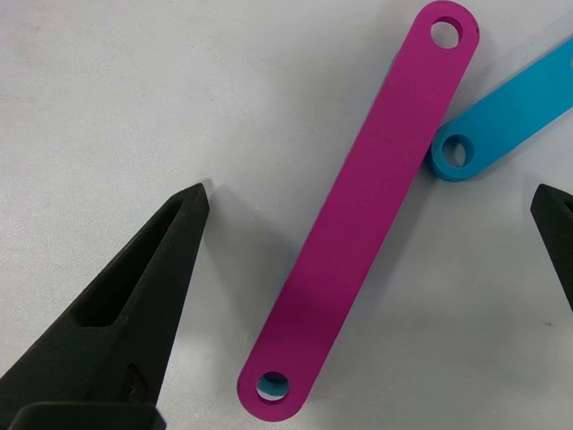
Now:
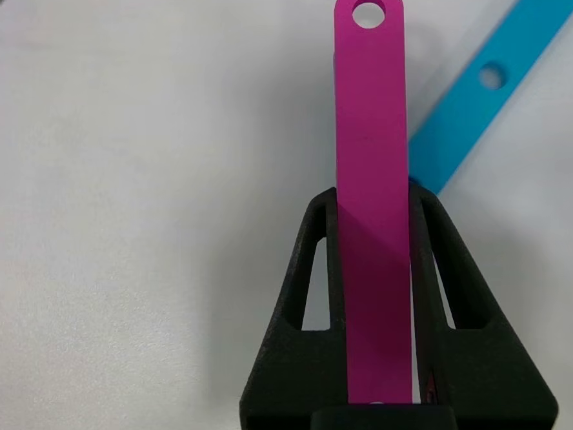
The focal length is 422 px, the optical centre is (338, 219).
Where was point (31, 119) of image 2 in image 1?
[183, 29]
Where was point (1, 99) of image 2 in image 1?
[157, 6]
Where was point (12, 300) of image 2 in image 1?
[150, 207]
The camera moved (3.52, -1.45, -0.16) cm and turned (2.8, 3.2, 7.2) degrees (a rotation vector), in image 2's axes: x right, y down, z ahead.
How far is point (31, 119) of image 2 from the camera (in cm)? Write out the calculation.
In image 1: (183, 29)
Lens distortion: small
Without the rotation = (183, 29) rotated by (-2.8, -3.2, -7.2) degrees = (137, 71)
Parallax in x = 137 - 31 = 106 px
Pixels from centre = 137 - 338 = -201 px
Depth = (focal length * move right - pixels from centre * move ahead) / parallax = (422 * 3.52 - (-201) * (-0.16)) / 106 = (1485.44 - 32.16) / 106 = 1453.28 / 106 = 13.7 cm
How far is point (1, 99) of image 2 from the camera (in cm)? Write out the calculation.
In image 1: (157, 6)
Lens distortion: small
Without the rotation = (157, 6) rotated by (-2.8, -3.2, -7.2) degrees = (108, 52)
Parallax in x = 108 - 1 = 107 px
Pixels from centre = 108 - 338 = -230 px
Depth = (focal length * move right - pixels from centre * move ahead) / parallax = (422 * 3.52 - (-230) * (-0.16)) / 107 = (1485.44 - 36.8) / 107 = 1448.64 / 107 = 13.5 cm
